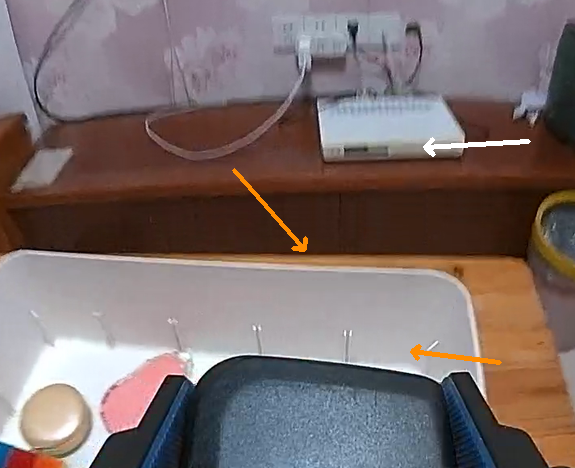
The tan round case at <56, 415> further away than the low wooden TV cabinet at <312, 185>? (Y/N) N
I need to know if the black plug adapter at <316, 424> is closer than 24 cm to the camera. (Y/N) Y
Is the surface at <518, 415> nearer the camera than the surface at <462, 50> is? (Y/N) Y
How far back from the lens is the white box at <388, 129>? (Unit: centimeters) 109.2 cm
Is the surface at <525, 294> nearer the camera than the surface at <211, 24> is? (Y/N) Y
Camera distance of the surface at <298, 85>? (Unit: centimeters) 129.7 cm
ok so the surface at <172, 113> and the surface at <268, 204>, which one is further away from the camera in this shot the surface at <172, 113>
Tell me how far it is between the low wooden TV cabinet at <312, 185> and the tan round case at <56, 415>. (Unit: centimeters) 81.6 cm
